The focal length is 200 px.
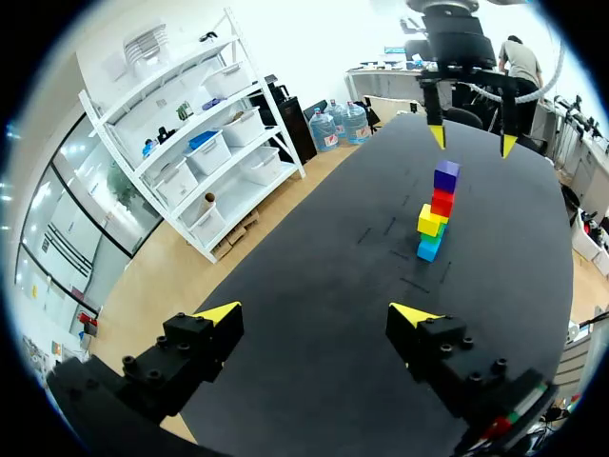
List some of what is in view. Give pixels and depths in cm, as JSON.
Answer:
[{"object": "purple cube", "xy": [445, 176], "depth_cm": 20.7}]

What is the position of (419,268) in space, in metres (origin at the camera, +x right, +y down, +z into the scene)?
(0.170, 0.058, 0.286)

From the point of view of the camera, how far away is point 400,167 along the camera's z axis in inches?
17.79

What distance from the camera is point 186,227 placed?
1.255 m

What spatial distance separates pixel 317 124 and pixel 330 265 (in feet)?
5.792

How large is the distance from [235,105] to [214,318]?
1.915 meters

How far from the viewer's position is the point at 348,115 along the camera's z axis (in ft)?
5.387

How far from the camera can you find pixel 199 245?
4.307 ft

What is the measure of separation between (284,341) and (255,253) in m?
0.197

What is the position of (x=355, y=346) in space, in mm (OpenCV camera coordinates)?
(59, 160, 246)

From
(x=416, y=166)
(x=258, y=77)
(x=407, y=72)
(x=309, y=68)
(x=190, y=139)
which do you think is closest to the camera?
(x=416, y=166)

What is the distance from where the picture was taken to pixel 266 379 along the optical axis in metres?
0.241

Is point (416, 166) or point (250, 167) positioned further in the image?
point (250, 167)

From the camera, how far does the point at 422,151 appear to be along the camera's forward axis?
47.0 cm

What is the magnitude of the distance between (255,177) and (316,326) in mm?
1516

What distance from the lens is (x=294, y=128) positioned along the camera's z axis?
5.456ft

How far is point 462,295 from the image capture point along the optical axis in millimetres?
232

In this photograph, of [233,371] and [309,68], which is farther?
[309,68]
